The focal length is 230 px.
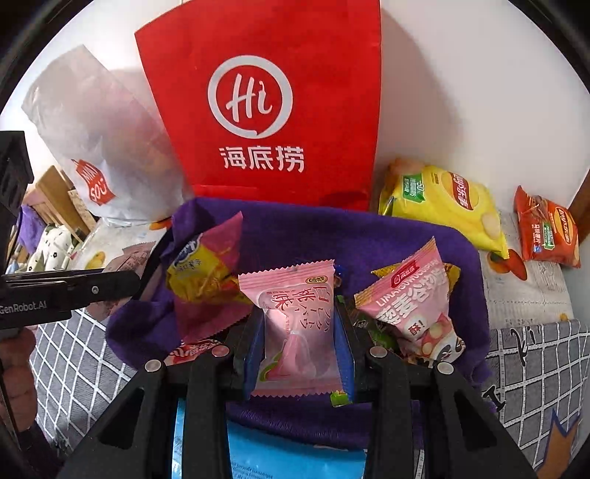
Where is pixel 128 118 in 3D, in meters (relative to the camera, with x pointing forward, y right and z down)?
(0.193, -0.223, -0.172)

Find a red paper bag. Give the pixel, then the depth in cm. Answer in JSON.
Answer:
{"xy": [266, 103], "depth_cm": 16.5}

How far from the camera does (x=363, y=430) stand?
0.115 meters

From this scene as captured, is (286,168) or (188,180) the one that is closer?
(286,168)

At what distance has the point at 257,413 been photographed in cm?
12.3

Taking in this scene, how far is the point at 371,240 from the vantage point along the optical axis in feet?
0.751

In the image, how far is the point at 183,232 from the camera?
237mm

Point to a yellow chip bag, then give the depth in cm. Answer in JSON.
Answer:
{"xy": [446, 206], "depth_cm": 21.8}

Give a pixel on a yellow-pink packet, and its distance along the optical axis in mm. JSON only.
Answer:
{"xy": [207, 273], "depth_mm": 160}

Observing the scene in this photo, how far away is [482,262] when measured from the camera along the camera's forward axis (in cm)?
21.4

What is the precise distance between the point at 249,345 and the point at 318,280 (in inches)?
2.01

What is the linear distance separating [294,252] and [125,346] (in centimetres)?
20.0

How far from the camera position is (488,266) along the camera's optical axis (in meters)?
0.210

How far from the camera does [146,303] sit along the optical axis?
197 millimetres

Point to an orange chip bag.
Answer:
[549, 228]

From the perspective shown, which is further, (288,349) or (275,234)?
(275,234)

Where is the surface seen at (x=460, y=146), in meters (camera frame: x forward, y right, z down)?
(0.232, 0.222, -0.145)

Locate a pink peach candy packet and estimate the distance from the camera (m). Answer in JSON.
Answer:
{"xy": [295, 321], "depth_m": 0.105}

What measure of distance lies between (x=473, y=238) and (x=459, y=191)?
65 mm

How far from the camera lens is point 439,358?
0.104 metres

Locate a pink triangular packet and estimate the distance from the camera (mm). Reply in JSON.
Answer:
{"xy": [413, 306], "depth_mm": 113}

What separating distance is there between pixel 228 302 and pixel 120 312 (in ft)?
0.399

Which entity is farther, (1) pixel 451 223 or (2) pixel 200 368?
(1) pixel 451 223
